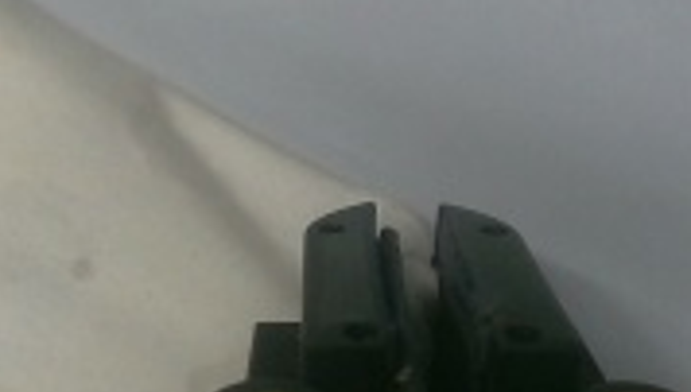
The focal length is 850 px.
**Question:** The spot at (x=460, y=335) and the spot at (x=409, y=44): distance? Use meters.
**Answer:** Around 0.063 m.

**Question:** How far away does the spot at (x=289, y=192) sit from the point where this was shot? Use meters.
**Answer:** It's roughly 0.125 m from the lens.

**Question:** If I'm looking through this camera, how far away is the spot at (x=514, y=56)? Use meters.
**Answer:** The spot at (x=514, y=56) sits about 0.132 m away.

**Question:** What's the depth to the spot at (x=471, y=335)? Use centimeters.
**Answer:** Close to 8.0 cm.

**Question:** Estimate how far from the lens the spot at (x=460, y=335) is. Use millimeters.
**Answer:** The depth is 84 mm.

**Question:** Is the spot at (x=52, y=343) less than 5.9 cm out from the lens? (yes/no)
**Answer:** no

